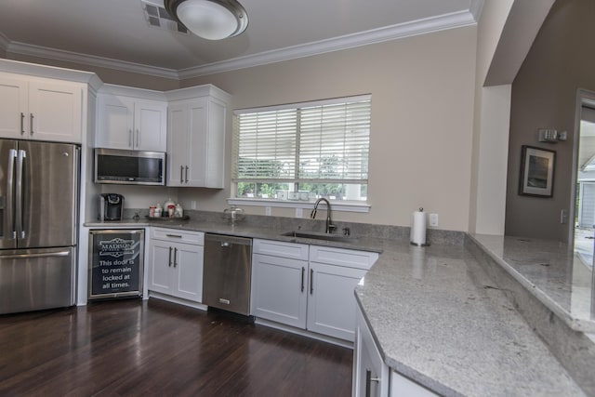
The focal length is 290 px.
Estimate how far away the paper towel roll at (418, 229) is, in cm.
242.4
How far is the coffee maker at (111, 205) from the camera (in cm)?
343.6
